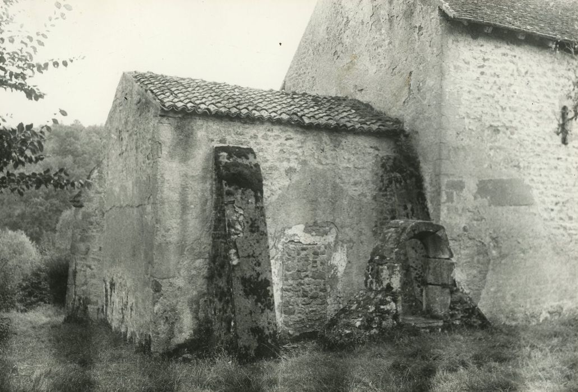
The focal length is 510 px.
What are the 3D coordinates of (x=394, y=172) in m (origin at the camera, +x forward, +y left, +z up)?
(10.12, -2.10, 0.47)

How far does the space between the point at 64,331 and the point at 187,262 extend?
12.9 ft

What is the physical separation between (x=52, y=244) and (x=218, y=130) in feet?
64.4

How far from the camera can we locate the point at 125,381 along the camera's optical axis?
6.79 meters

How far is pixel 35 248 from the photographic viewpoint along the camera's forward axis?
23609 millimetres

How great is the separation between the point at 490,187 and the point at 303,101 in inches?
165

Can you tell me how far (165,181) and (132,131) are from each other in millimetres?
1973

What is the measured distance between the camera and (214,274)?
8.41 m

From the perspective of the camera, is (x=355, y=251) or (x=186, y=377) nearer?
(x=186, y=377)

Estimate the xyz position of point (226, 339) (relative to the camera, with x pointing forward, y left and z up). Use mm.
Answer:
(7789, 961, -2200)

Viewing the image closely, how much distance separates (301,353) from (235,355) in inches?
59.6

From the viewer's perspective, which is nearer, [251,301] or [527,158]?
[251,301]

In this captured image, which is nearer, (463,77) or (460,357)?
(460,357)

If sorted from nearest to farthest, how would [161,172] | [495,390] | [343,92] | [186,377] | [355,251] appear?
1. [495,390]
2. [186,377]
3. [161,172]
4. [355,251]
5. [343,92]

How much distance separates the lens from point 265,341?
7.20 metres

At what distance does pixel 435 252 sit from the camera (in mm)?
8375

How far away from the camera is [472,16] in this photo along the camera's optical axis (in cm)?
1005

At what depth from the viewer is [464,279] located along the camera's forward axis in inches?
384

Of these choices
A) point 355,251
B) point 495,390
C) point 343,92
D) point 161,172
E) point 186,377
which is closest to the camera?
point 495,390

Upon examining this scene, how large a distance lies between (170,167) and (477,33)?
22.0 feet

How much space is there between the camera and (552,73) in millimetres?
11188

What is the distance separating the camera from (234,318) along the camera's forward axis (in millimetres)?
7262

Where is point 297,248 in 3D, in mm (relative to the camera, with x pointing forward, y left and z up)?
(9391, -165, -977)
